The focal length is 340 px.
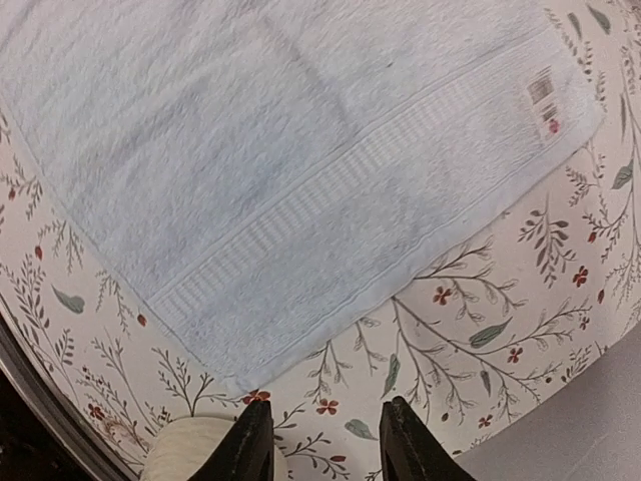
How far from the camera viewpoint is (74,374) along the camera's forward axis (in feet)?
0.609

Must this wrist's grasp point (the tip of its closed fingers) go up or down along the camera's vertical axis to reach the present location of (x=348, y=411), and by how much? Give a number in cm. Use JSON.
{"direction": "down", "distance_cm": 6.3}

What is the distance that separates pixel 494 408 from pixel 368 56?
262 millimetres

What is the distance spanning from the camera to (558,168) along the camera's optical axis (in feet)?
0.618

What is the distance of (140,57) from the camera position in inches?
6.02

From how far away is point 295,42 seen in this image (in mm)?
161

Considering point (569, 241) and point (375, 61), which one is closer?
point (375, 61)

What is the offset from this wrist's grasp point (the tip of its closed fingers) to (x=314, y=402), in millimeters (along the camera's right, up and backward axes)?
(-6, -54, -110)

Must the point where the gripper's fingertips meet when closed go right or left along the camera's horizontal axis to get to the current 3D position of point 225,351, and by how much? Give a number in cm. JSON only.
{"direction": "left", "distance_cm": 5.9}

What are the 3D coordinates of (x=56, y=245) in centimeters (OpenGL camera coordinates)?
(-16.5, -0.4, -16.8)

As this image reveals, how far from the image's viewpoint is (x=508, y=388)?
219 millimetres

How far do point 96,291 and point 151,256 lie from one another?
4.8 cm

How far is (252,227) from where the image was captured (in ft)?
0.584

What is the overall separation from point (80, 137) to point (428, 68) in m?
0.203

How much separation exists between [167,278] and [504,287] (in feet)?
0.681

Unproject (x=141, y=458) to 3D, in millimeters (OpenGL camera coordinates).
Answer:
(-142, -173, -204)

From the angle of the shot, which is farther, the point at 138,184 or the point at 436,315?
the point at 436,315

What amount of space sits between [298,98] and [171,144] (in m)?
0.072

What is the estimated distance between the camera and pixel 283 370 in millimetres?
196

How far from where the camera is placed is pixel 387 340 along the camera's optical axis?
199mm

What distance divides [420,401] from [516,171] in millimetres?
165

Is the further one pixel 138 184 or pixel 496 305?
pixel 496 305

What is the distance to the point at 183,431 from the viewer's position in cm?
18.0

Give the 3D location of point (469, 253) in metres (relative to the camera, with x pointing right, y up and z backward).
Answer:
(0.089, -0.009, -0.193)

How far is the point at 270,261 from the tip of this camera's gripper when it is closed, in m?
0.102
